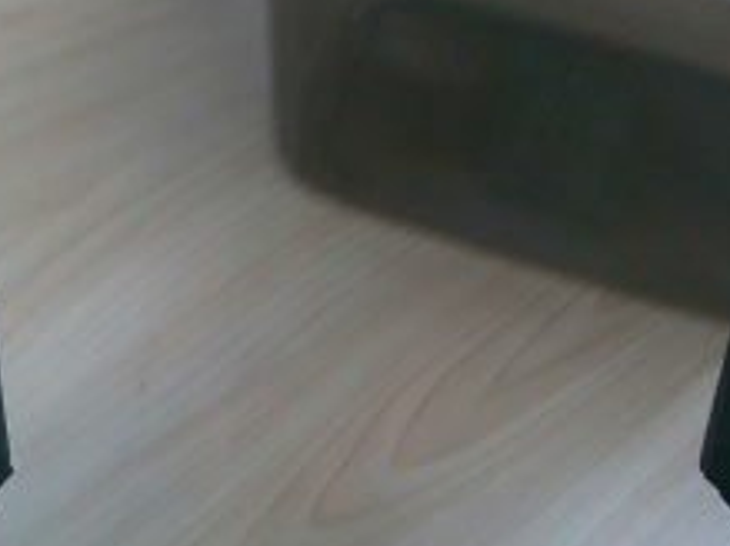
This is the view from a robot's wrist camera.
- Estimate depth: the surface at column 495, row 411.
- Approximately 21.8 centimetres
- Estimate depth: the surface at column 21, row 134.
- Approximately 24.7 centimetres
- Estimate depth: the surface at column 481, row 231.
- Approximately 25.3 centimetres
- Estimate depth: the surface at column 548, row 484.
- Approximately 20.8 centimetres
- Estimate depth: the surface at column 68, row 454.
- Approximately 19.0 centimetres
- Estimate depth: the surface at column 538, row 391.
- Approximately 22.4 centimetres
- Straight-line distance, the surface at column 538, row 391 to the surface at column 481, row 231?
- Approximately 5.9 centimetres
